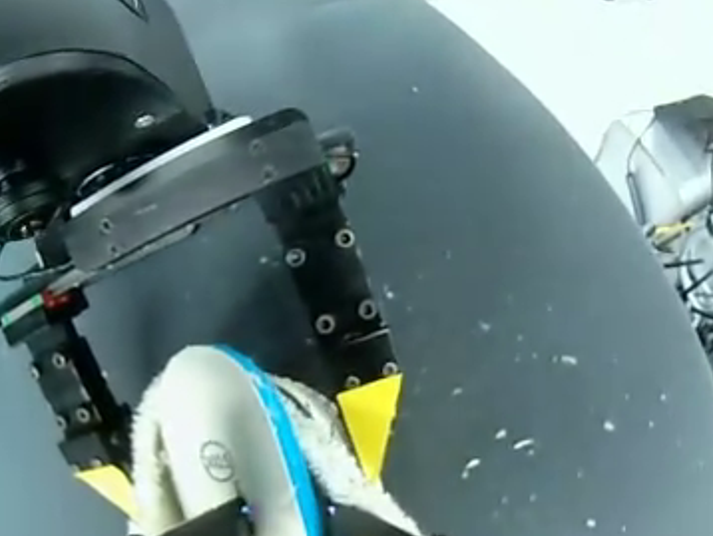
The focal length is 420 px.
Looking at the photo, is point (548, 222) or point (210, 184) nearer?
point (210, 184)

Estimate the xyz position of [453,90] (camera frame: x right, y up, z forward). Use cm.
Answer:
(5.3, 9.5, 20.6)

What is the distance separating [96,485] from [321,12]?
0.970ft

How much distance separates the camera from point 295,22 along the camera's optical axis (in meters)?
0.249

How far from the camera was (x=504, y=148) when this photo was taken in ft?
0.615

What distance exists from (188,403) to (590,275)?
6.29 inches

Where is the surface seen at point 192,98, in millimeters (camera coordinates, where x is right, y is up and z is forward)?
(-39, 45, 97)

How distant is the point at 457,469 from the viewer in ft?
0.449

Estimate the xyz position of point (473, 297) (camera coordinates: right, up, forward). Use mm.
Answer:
(46, -10, 161)

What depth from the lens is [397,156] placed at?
0.628 feet

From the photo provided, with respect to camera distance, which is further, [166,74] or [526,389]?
[526,389]

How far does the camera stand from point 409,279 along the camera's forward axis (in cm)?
16.7

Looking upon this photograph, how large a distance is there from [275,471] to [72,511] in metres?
0.145

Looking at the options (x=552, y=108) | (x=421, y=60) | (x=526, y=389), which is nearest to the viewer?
(x=526, y=389)

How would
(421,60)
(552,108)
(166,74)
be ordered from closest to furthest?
(166,74)
(552,108)
(421,60)

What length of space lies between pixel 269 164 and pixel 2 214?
6.2cm

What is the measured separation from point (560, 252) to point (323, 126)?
4.92 inches

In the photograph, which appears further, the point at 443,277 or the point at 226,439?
the point at 443,277

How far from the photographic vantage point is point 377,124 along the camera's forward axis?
201 millimetres

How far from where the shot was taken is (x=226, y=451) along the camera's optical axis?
10.1 cm

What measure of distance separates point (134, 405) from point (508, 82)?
25.0 cm

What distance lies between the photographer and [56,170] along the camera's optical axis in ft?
0.244

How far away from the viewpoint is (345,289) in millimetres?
114
